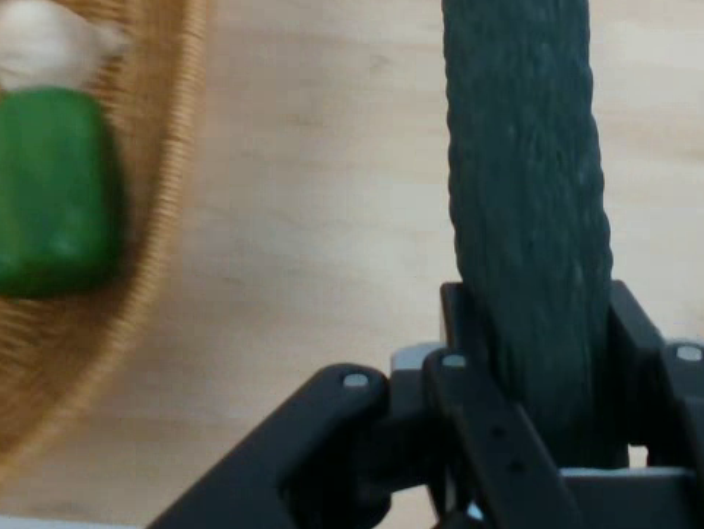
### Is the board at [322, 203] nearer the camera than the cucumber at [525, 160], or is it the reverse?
cucumber

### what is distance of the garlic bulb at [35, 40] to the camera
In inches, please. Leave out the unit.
15.1

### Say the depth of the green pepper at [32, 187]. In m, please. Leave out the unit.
0.350

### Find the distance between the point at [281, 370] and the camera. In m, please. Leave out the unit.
0.401

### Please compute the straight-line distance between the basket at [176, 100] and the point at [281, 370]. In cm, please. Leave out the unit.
12.9

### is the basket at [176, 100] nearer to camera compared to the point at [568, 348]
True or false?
False

